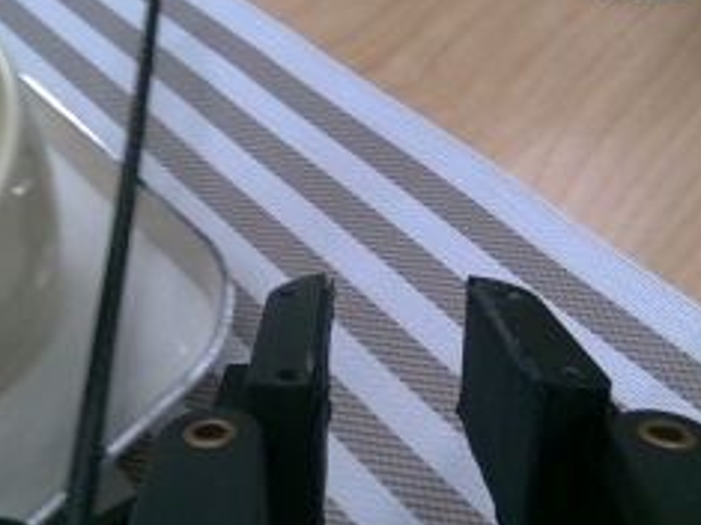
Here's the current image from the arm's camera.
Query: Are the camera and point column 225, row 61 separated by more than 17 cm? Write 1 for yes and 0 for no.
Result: 1
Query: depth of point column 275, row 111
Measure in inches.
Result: 8.7 in
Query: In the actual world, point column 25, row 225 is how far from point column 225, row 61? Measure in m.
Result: 0.125 m
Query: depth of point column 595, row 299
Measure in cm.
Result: 17.8 cm
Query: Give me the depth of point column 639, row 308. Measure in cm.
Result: 17.5 cm
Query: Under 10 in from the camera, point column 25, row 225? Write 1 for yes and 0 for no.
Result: 1
